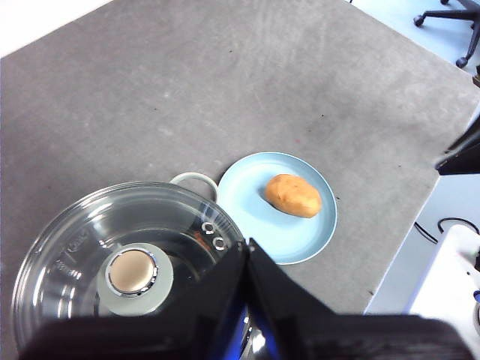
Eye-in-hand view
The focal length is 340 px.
Question: To end up at the potato, does the lid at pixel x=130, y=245 have to move farther from the camera or closer to it?
Answer: Farther.

Question: Does the potato measure narrower than 10 centimeters? Return a boolean.
Answer: True

Question: Pretend the robot grabs the lid and brings it to the plate at pixel x=292, y=239. Does the gripper carry it left or right in the frame?
Answer: Right.

Question: With respect to the lid, where is the plate at pixel x=292, y=239 in depth from the camera: closer or farther?
Answer: Farther.

